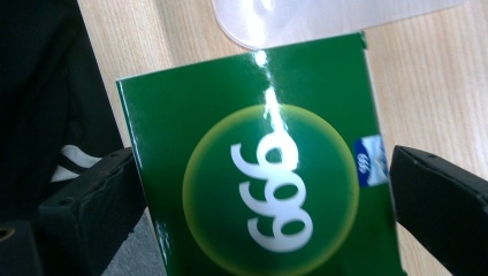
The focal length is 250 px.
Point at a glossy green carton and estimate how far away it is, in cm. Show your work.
Pixel: (253, 123)
Edges: (146, 196), (384, 152)
Size in pixels = √((384 - 146)² + (196 - 152)²) = 242 px
Real size ≈ 7.4 cm
Depth = focal length × real size / size in pixels = 250 × 7.4 / 242 = 7.6 cm
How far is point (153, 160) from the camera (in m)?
0.076
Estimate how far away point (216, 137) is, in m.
0.074
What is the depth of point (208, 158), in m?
0.075
